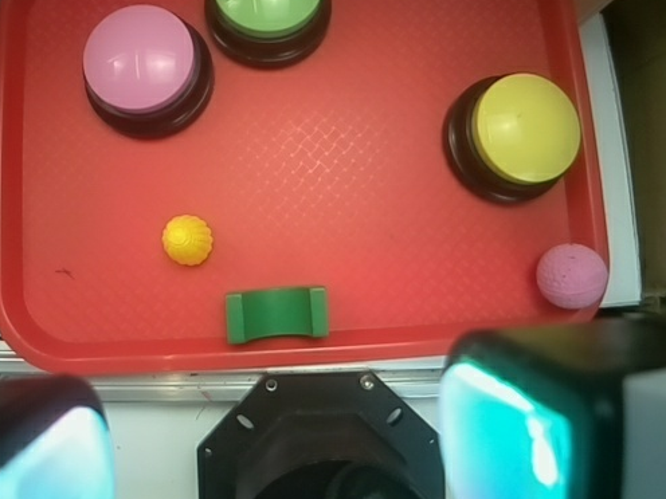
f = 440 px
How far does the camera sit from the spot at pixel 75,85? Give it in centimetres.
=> ~28 cm
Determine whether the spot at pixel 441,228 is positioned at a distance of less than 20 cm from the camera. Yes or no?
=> no
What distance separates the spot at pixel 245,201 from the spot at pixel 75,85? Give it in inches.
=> ~6 in
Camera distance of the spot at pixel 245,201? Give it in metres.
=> ~0.29 m
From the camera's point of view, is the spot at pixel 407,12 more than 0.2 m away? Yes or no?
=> yes
